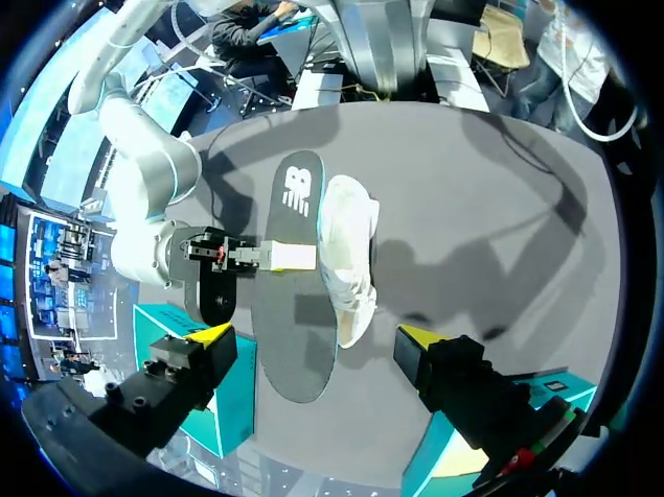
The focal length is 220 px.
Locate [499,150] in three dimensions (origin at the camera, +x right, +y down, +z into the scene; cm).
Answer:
(38.4, -22.2, 36.1)

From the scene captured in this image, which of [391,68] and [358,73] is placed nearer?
[391,68]

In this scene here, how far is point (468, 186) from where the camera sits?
376mm

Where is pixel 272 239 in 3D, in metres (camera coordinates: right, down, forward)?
(-0.061, -0.009, 0.220)

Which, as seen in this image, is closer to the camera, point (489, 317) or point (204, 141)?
point (489, 317)

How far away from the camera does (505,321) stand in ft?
1.031

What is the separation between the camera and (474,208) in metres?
0.368

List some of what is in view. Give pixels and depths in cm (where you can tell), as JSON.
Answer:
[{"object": "silver-white shoe", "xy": [349, 255]}, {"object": "dark insole", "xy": [296, 286], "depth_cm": 20.1}]

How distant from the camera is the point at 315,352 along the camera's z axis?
18.3 centimetres

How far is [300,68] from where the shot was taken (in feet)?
2.805

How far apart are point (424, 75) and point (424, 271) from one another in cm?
82.6

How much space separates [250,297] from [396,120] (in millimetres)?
530

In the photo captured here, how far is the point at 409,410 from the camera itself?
1.099ft

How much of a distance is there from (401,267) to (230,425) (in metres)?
0.495

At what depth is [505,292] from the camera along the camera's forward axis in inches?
12.76

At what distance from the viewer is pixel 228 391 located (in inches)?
13.38

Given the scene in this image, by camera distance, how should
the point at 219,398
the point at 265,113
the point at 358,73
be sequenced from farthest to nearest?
the point at 265,113
the point at 358,73
the point at 219,398

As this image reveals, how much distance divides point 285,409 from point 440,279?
1.439 feet
